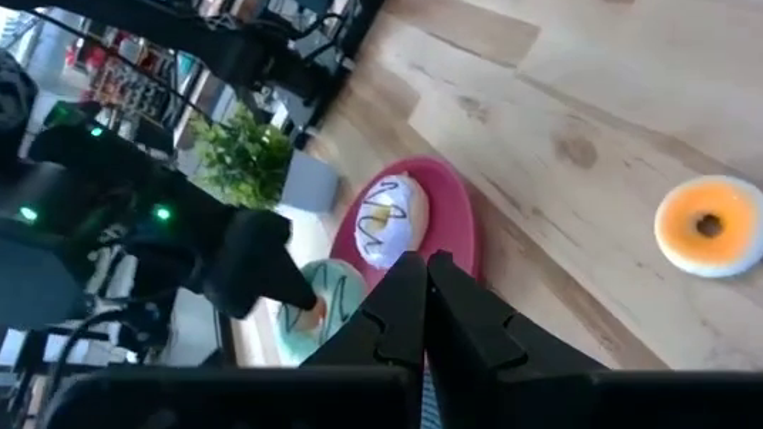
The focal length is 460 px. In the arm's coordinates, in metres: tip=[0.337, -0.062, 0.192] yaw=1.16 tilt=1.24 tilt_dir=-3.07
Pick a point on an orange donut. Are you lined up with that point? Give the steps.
Orange donut: at (715, 223)
Where the gripper would land if lowered straight down: (758, 394)
Offset right in the image ≈ 0.018 m (as if seen from straight overhead; perspective puts the point's pixel left of the landing spot)
Offset up in the image ≈ 0.073 m
Image right, in the arm's axes = (cos(yaw), sin(yaw)) = (cos(1.16), sin(1.16)) = (0.399, 0.917)
Image up, in the arm's axes = (-sin(yaw), cos(yaw)) = (-0.917, 0.399)
Move = offset right · image right + offset up · image up = 0.018 · (0.399, 0.917) + 0.073 · (-0.917, 0.399) = (-0.060, 0.046) m
Target = tip + move = (0.337, -0.062) + (-0.060, 0.046) = (0.277, -0.016) m
Length of the move = √((-0.060)² + 0.046²) = 0.076 m
Lined up (within 0.02 m)? 0.076 ≥ 0.02, so no
